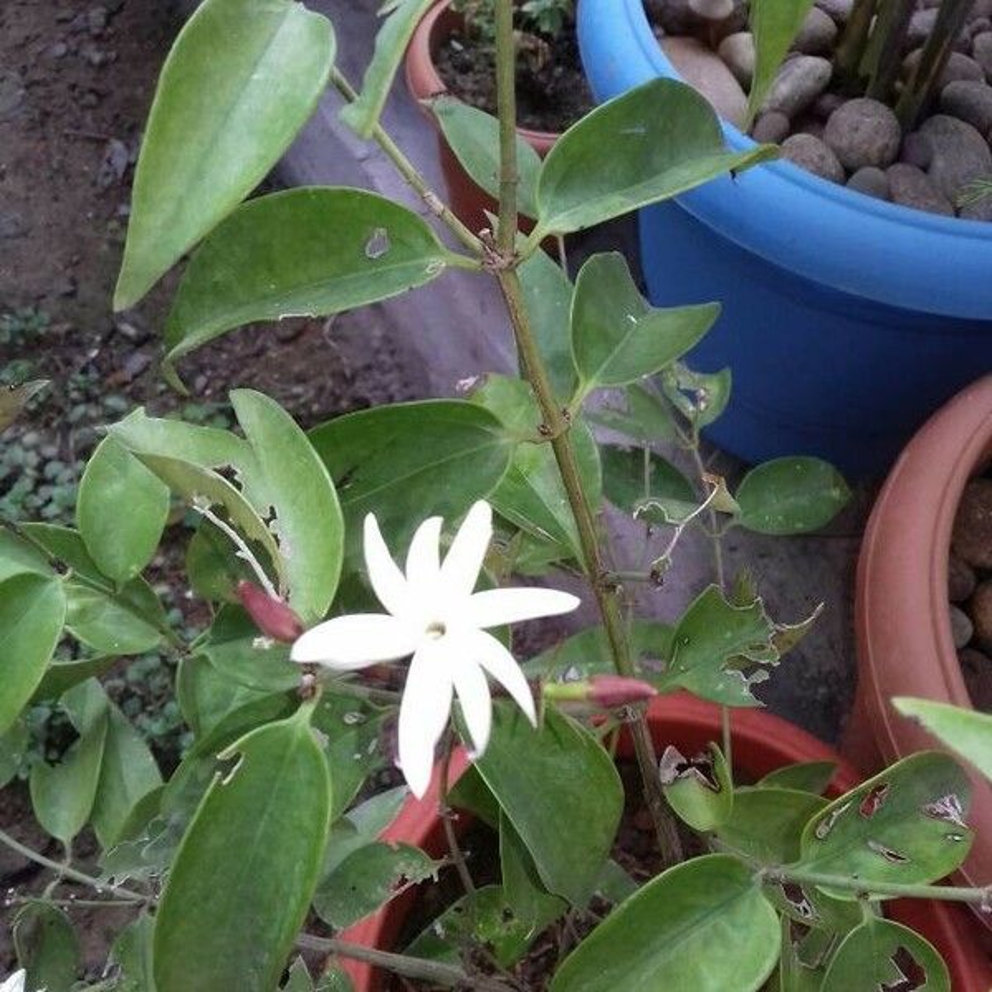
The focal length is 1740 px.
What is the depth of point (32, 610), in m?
0.308
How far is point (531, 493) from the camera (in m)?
0.340
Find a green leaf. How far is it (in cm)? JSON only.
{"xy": [301, 263], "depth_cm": 29.3}
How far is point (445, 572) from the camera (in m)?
0.265
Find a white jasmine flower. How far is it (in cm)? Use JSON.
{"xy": [435, 634], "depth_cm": 26.5}
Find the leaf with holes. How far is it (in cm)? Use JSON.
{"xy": [895, 825], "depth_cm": 32.7}
